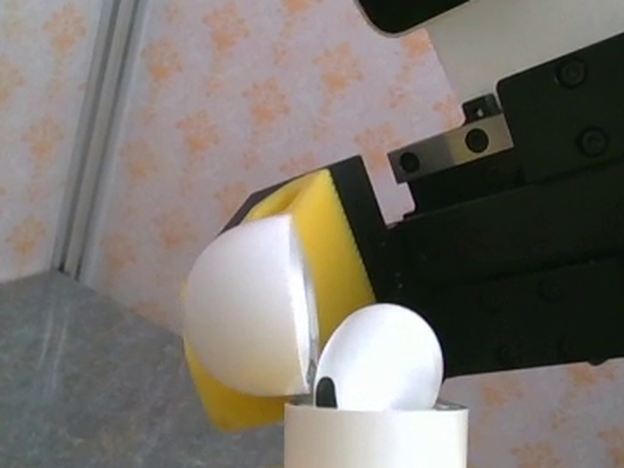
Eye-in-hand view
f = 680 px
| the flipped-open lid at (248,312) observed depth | 91 millimeters |
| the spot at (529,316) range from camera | 157 millimeters |
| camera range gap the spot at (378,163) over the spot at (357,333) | 646 millimeters |
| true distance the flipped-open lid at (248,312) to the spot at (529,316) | 89 millimeters |
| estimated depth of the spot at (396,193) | 722 millimeters |
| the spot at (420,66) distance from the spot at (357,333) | 647 millimeters |
